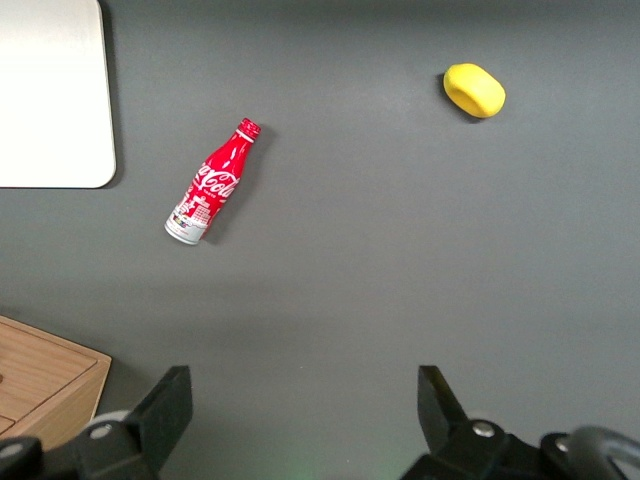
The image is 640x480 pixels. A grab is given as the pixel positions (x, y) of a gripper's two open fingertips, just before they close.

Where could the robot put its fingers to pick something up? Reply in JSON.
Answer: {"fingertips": [[455, 120], [487, 63]]}

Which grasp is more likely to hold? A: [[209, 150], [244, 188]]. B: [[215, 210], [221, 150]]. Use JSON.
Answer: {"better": "A", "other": "too_narrow"}

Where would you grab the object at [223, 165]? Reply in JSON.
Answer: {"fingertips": [[197, 166], [239, 196]]}

